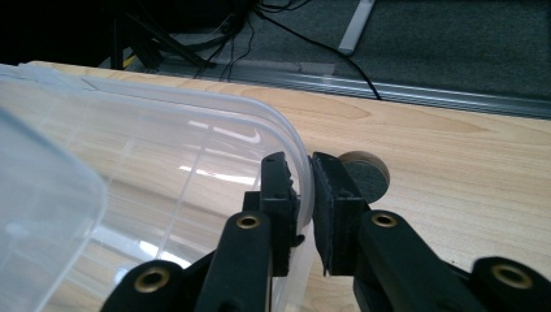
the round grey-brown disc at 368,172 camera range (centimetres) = 24
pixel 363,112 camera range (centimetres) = 26
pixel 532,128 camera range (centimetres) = 22
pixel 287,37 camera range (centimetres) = 141
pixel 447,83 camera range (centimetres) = 105
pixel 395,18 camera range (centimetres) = 130
